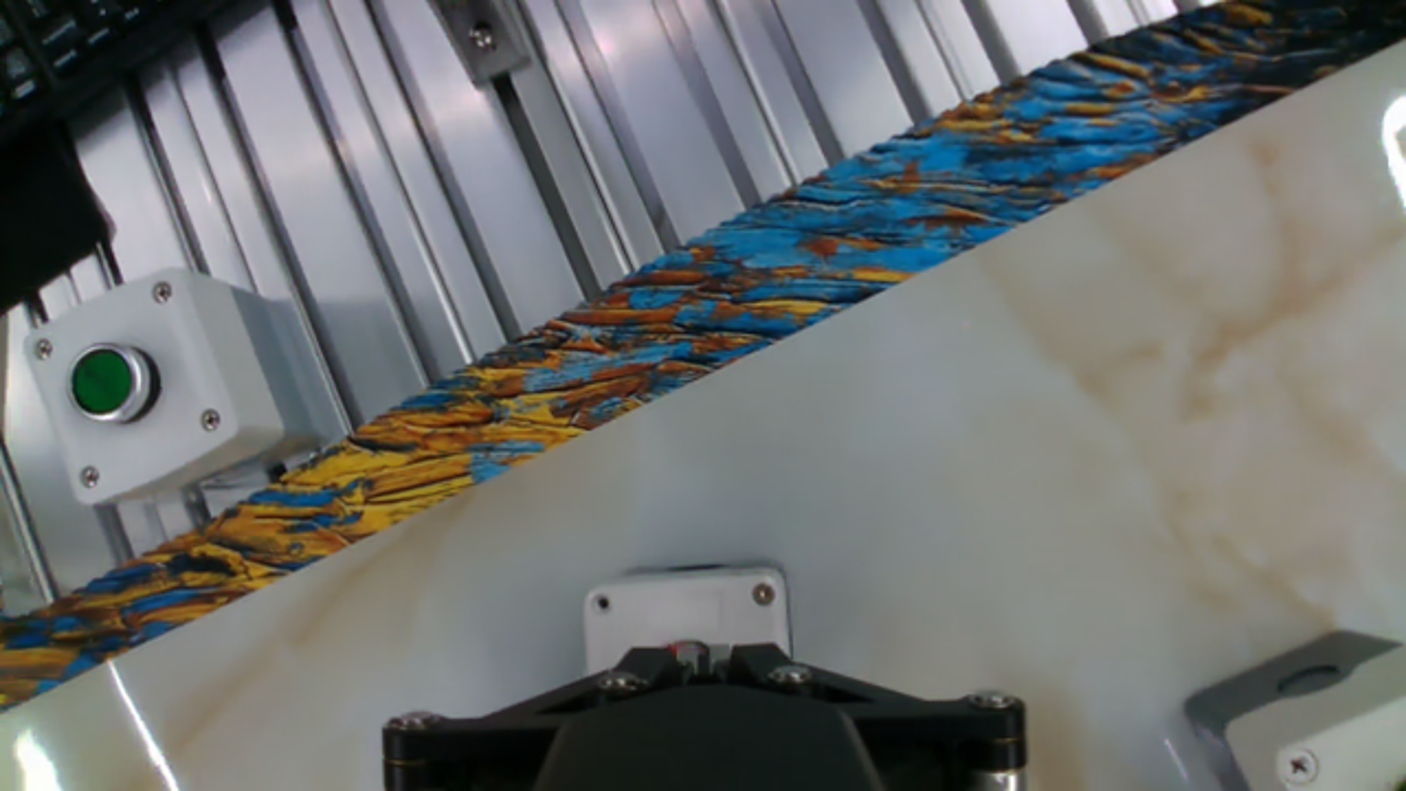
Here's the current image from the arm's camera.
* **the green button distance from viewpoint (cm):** 37
